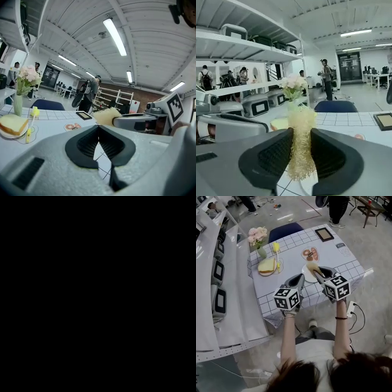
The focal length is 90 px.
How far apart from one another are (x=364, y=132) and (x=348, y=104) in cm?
29.3

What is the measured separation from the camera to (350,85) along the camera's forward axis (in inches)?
188.82

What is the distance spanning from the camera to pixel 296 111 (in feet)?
0.397

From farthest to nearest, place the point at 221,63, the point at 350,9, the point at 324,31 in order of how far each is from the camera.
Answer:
the point at 221,63, the point at 324,31, the point at 350,9

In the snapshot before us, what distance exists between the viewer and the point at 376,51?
10.919 feet

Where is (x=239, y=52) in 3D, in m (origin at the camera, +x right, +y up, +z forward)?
(-0.683, 0.541, 0.948)

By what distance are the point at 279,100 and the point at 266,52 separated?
28.91 inches

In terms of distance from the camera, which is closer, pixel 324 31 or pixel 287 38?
pixel 287 38

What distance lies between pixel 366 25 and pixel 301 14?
267.0 centimetres

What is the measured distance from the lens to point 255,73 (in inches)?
155.43

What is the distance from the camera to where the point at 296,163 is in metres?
0.109

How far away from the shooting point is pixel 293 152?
4.33 inches

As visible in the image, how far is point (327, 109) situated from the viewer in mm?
636

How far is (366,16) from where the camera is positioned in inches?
67.53

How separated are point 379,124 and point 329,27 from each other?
3.834 m

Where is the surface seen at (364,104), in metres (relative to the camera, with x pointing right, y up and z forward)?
(2.094, -0.267, 2.258)

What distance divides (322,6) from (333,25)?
4.009ft

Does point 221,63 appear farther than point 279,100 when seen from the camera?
Yes

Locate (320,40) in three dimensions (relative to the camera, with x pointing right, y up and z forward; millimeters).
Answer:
(1240, 2715, 3615)

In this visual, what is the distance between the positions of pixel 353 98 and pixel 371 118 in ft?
10.260

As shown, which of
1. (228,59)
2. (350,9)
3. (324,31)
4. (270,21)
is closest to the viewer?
(270,21)

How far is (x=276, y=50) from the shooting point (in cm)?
107.1

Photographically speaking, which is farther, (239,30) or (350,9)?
(350,9)
